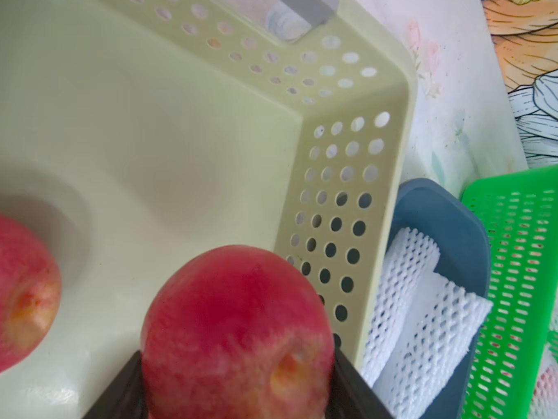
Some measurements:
1. Is the bare apple seen at (237, 313) less than 6 cm away from the gripper tips or not?
yes
